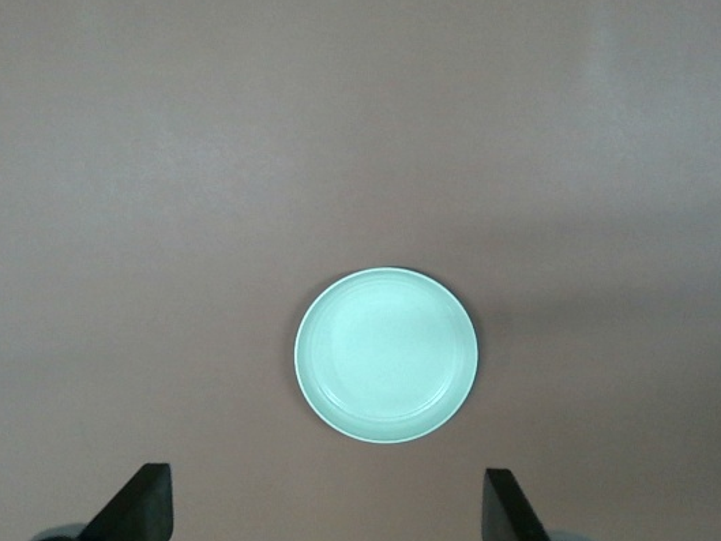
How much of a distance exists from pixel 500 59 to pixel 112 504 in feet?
1.83

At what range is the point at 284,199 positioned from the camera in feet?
1.89

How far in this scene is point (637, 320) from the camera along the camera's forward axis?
598 millimetres

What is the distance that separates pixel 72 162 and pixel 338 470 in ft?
1.50

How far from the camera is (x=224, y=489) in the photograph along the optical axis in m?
0.62

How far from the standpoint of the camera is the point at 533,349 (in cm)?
60.1

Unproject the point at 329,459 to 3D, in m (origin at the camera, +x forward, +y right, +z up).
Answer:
(0.618, -0.037, -0.225)

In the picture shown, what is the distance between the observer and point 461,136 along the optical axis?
570 millimetres

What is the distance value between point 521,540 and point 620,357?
56.0 cm

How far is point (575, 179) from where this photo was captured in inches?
22.69

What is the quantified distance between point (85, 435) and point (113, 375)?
0.08m

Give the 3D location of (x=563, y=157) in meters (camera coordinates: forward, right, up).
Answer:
(0.573, 0.219, 0.122)

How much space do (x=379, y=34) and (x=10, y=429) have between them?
0.61 meters

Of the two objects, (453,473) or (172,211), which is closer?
(172,211)

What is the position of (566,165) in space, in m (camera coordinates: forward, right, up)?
(0.575, 0.223, 0.113)

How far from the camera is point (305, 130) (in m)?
0.57

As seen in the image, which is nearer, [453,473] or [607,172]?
[607,172]

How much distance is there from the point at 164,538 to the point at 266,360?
46.2cm

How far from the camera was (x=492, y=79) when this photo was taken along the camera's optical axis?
0.56m

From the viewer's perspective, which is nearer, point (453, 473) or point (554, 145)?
point (554, 145)

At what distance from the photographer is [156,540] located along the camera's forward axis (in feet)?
0.45
